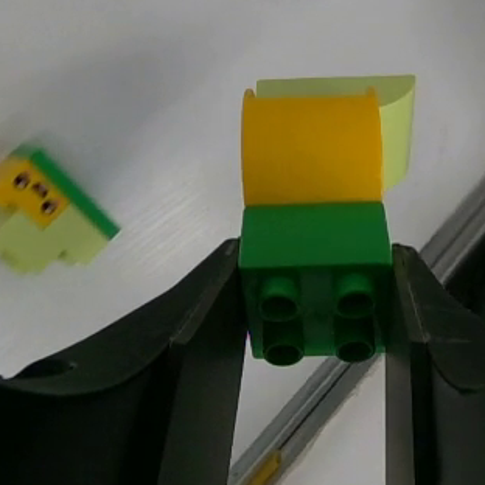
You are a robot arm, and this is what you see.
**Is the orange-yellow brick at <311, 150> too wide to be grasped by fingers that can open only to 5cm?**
No

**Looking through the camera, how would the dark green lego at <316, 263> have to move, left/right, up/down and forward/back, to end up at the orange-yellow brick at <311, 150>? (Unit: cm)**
left 0.1 / up 2.4 / forward 1.4

